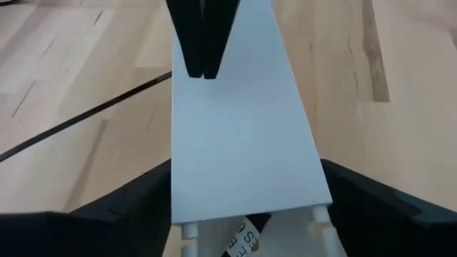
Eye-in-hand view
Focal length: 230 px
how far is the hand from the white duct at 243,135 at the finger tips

0.024 m

